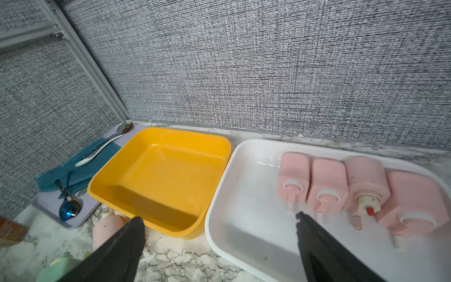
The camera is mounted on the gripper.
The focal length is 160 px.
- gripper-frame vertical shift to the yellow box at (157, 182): down by 23.8 cm
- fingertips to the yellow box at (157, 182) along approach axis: 30.2 cm
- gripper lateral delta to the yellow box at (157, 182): left by 19.0 cm
